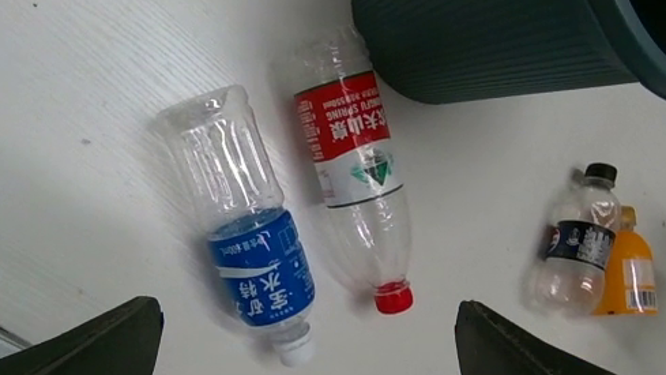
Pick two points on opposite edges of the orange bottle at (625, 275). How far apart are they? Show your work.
Physical size: about 11.6 cm
Endpoints: (625, 206), (625, 314)
Size in the image = 314 - 206 = 108 px
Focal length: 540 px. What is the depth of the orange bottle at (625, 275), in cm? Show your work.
Distance = focal length * physical size / size in the image = 540 * 11.6 / 108 = 58.0 cm
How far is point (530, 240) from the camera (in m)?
0.557
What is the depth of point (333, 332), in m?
0.467
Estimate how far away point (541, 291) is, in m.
0.554
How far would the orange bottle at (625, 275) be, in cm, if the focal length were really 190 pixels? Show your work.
Distance = focal length * physical size / size in the image = 190 * 11.6 / 108 = 20.4 cm
